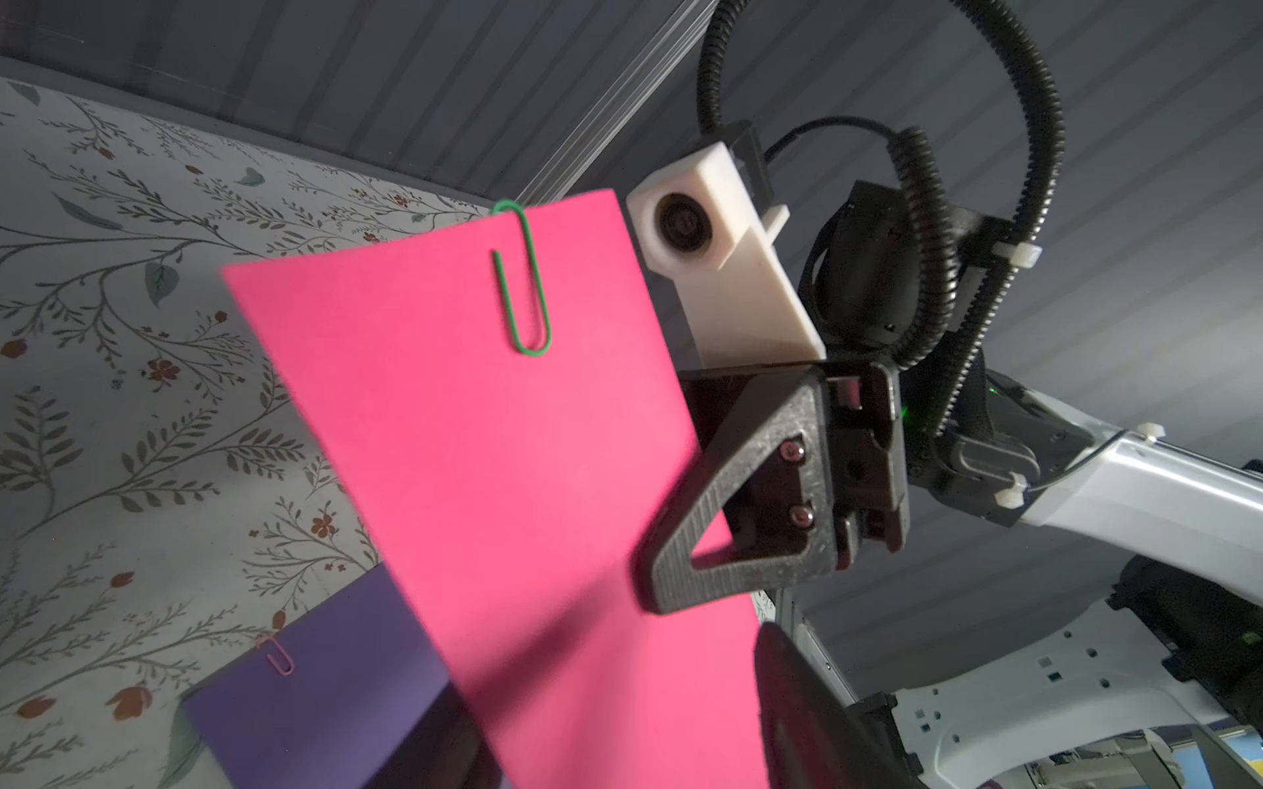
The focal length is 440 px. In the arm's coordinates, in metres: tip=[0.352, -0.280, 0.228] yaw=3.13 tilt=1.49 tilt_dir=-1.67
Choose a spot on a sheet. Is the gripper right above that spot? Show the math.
Sheet: pixel (513, 445)
Where the gripper would land: (612, 654)
Gap right in the picture ≈ -0.044 m
Gap up in the picture ≈ 0.014 m
Picture right, in the arm's axes = (cos(yaw), sin(yaw)) = (cos(3.13), sin(3.13)) = (-1.000, 0.012)
Picture up, in the arm's axes = (-sin(yaw), cos(yaw)) = (-0.012, -1.000)
Move = gap right × picture right + gap up × picture up = -0.044 × (-1.000, 0.012) + 0.014 × (-0.012, -1.000) = (0.044, -0.015) m
Target = tip + move = (0.352, -0.280) + (0.044, -0.015) = (0.396, -0.295) m
Length of the move = √(0.044² + (-0.015)²) = 0.046 m
Lined up (within 0.02 m)? 0.046 ≥ 0.02, so no
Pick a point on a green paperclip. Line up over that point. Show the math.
Green paperclip: pixel (522, 279)
Where the gripper would land: (612, 654)
Gap right in the picture ≈ -0.061 m
Gap up in the picture ≈ 0.035 m
Picture right, in the arm's axes = (cos(yaw), sin(yaw)) = (cos(3.13), sin(3.13)) = (-1.000, 0.012)
Picture up, in the arm's axes = (-sin(yaw), cos(yaw)) = (-0.012, -1.000)
Move = gap right × picture right + gap up × picture up = -0.061 × (-1.000, 0.012) + 0.035 × (-0.012, -1.000) = (0.061, -0.036) m
Target = tip + move = (0.352, -0.280) + (0.061, -0.036) = (0.413, -0.316) m
Length of the move = √(0.061² + (-0.036)²) = 0.071 m
Lined up already (within 0.02 m)? 0.071 ≥ 0.02, so no
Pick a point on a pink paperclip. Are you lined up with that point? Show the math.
Pink paperclip: pixel (279, 653)
Where the gripper would land: (612, 654)
Gap right in the picture ≈ -0.027 m
Gap up in the picture ≈ 0.063 m
Picture right, in the arm's axes = (cos(yaw), sin(yaw)) = (cos(3.13), sin(3.13)) = (-1.000, 0.012)
Picture up, in the arm's axes = (-sin(yaw), cos(yaw)) = (-0.012, -1.000)
Move = gap right × picture right + gap up × picture up = -0.027 × (-1.000, 0.012) + 0.063 × (-0.012, -1.000) = (0.026, -0.063) m
Target = tip + move = (0.352, -0.280) + (0.026, -0.063) = (0.378, -0.343) m
Length of the move = √(0.026² + (-0.063)²) = 0.068 m
Lined up (within 0.02 m)? 0.068 ≥ 0.02, so no
